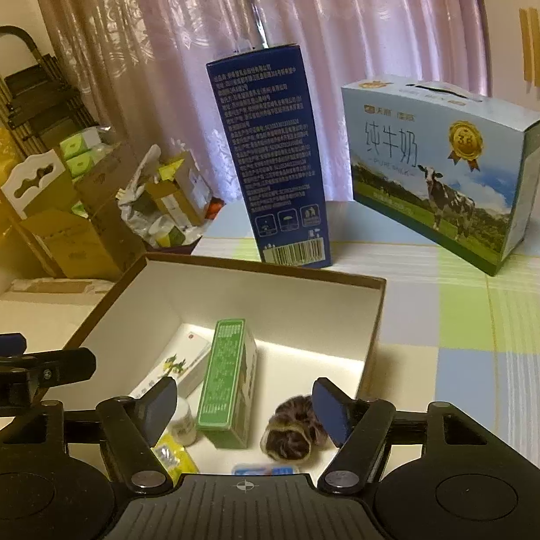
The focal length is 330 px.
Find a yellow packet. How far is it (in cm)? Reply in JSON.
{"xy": [173, 456], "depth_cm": 29.1}
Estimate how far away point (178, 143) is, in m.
1.423
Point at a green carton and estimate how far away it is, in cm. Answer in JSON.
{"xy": [227, 378], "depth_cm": 27.9}
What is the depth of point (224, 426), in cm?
25.1
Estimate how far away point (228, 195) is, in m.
1.506
